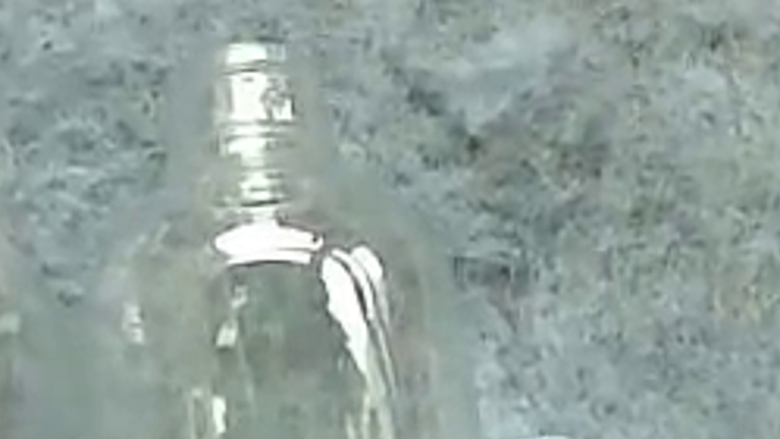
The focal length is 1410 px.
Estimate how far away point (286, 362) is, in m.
0.178
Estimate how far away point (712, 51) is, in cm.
21.2
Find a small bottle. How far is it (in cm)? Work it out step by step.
Pixel: (283, 362)
Edge pixels: (98, 396), (474, 396)
Span in the image = 474 - 98 = 376 px
Real span ≈ 4.6 cm
Distance from the camera = focal length * real span / span in the image = 1410 * 4.6 / 376 = 17.2 cm
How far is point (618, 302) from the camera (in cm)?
19.4
